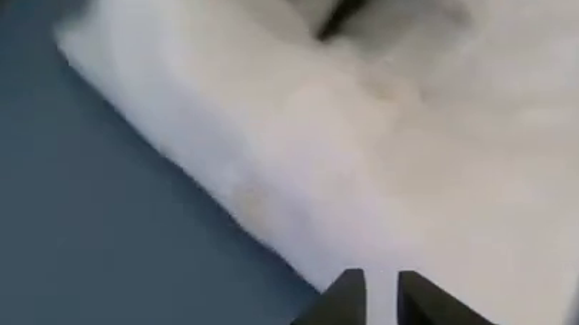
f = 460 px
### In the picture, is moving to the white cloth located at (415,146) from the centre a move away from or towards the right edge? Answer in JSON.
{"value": "towards"}

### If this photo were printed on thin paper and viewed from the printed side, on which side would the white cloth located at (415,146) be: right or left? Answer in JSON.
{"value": "right"}

